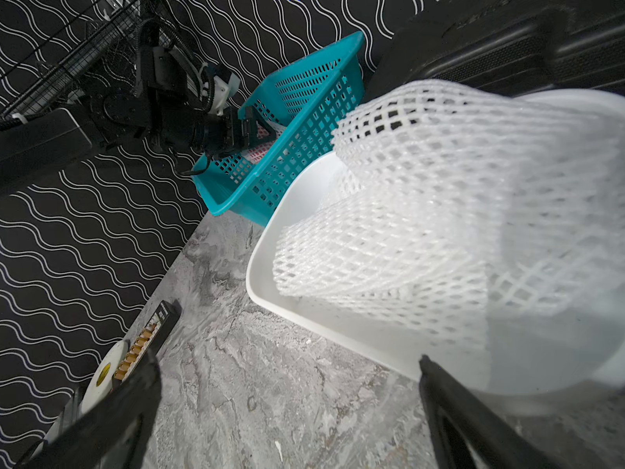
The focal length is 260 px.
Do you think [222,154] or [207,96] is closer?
[207,96]

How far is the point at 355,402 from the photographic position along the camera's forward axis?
0.632ft

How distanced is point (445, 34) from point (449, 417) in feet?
0.984

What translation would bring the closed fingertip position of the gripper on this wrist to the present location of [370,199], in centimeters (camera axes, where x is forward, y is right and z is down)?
(8.0, 4.4, -7.1)

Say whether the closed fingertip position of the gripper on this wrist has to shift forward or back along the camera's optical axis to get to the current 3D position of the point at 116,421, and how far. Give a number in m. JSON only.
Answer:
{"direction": "back", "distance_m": 0.026}

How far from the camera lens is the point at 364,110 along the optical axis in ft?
0.591

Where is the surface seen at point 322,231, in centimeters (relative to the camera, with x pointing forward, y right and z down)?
(20.1, 0.6, -0.2)

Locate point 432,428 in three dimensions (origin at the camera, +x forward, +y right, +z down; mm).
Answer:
(92, 40, 60)

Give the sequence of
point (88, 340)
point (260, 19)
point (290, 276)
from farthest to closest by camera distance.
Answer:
point (88, 340) > point (260, 19) > point (290, 276)

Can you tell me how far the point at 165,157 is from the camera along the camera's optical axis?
2.107 ft

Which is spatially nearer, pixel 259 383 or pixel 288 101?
pixel 259 383

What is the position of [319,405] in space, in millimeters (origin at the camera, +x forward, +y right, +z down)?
(207, 4, 123)

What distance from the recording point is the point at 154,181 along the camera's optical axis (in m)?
0.629

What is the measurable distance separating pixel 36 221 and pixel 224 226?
0.373 m

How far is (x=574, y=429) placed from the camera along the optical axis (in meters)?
0.131

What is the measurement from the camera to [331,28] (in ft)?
1.443

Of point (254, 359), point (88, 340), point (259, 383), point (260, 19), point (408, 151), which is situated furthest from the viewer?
point (88, 340)

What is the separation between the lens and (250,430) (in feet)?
0.758

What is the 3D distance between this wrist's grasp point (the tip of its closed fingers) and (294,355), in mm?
162

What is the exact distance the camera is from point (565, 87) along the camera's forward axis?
0.596 feet

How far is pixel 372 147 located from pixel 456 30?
18.1 cm

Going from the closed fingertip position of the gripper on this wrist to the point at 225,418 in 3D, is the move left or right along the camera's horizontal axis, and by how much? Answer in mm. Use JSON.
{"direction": "left", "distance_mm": 80}

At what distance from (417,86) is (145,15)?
2.072 ft

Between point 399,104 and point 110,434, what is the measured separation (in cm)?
17.8

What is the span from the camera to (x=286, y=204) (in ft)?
0.921

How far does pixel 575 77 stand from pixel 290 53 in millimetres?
466

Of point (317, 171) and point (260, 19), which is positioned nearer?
point (317, 171)
